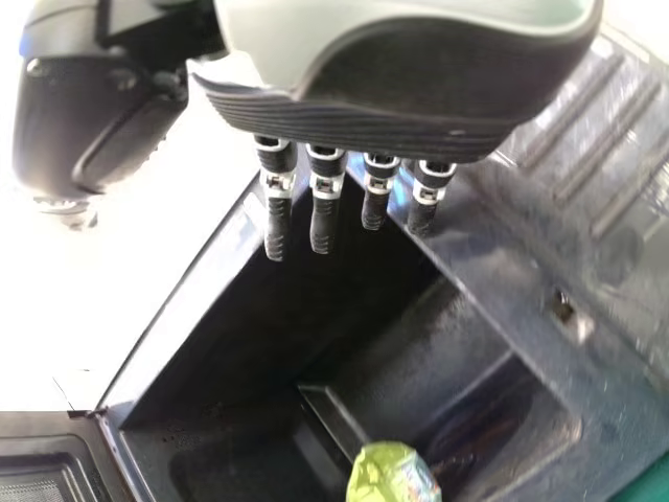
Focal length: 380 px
* **camera-to-pixel (563, 332) distance:** 13.3 cm
* **Euclidean pixel (563, 332)–pixel (577, 293):** 1.9 cm
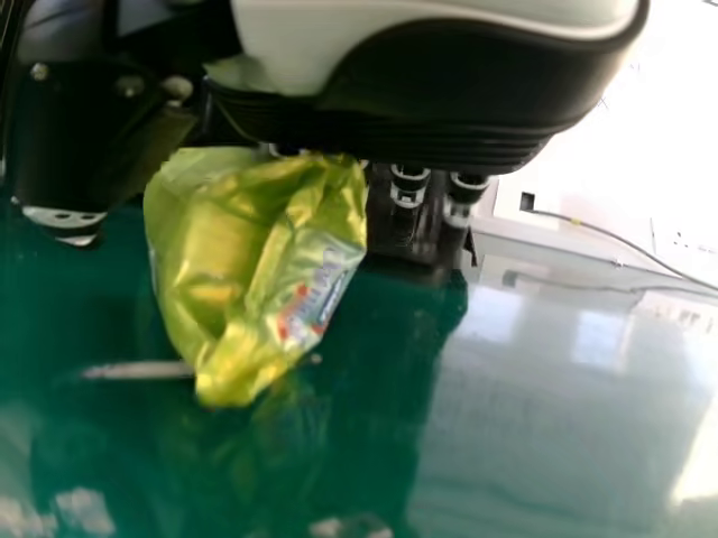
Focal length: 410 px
* **camera-to-pixel (683, 72) distance:** 57.0 cm
* **Euclidean pixel (600, 159)–pixel (608, 148):** 2.5 cm
